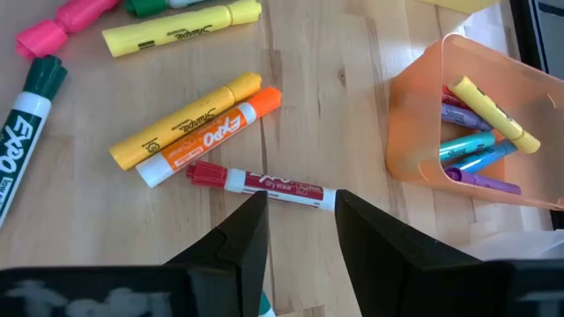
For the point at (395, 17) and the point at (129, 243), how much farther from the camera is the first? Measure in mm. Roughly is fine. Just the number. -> 116
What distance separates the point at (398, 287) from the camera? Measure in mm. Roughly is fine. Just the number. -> 66
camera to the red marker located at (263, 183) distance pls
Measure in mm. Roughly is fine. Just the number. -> 213
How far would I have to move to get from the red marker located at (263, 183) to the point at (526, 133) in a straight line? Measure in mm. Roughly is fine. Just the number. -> 287
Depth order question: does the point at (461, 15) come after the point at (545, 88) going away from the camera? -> yes
